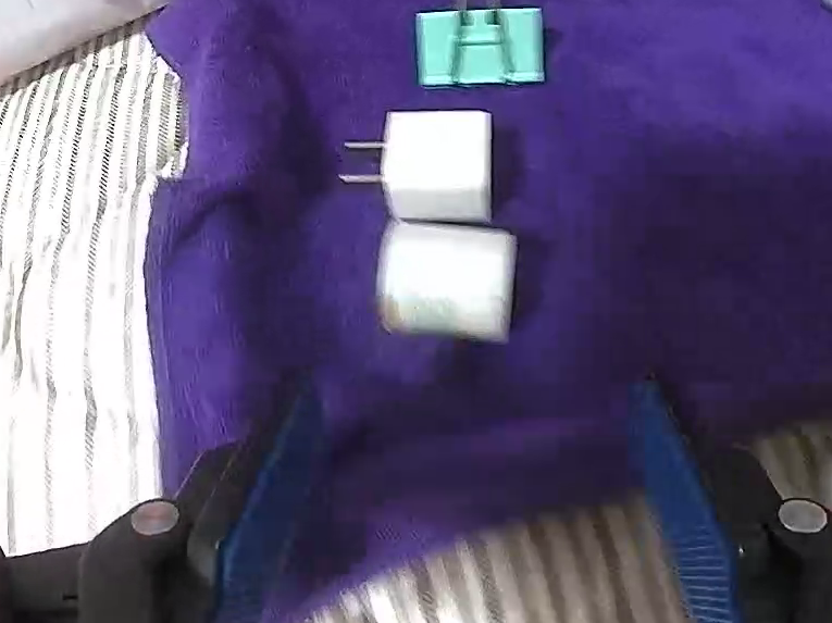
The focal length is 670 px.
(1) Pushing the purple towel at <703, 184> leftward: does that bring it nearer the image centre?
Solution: yes
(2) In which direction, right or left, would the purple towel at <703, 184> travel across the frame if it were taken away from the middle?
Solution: right
